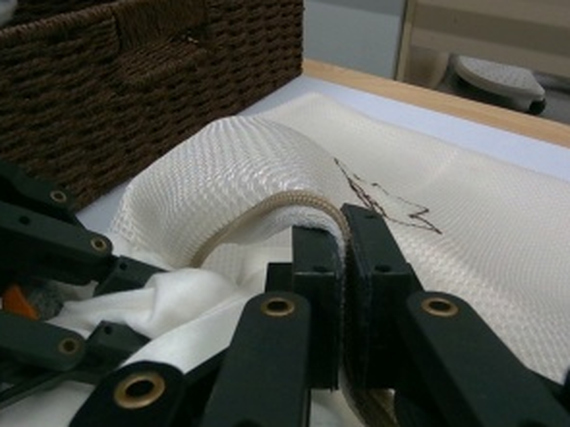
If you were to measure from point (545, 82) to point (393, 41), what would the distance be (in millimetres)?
868

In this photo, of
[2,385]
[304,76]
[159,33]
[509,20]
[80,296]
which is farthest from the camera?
[509,20]

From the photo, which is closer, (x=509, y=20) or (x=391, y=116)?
(x=391, y=116)

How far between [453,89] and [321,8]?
669 mm

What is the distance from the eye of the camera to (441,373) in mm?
55

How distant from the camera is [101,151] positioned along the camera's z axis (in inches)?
11.48

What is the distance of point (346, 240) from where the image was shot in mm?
94

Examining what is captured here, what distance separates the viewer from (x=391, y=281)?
0.076 metres

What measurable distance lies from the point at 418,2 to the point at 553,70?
16.99 inches

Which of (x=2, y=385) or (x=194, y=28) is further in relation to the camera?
(x=194, y=28)

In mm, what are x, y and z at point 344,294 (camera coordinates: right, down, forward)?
(13, 17, 87)

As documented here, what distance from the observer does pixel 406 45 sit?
131.9 centimetres

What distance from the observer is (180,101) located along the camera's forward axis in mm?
334

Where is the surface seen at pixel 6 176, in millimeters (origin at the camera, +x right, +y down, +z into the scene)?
(-96, -13, 147)

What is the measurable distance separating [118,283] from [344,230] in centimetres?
9.5

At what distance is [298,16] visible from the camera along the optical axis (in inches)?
16.48

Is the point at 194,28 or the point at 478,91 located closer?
the point at 194,28

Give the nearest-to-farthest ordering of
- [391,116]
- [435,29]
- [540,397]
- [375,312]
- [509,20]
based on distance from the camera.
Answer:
[540,397] < [375,312] < [391,116] < [509,20] < [435,29]

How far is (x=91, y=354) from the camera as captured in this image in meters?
0.118

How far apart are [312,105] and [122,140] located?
0.597 ft

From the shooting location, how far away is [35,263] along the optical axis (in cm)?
14.5

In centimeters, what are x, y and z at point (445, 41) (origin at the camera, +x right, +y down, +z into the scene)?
(48.9, -52.4, 125.6)

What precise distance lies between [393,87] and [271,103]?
0.141 m
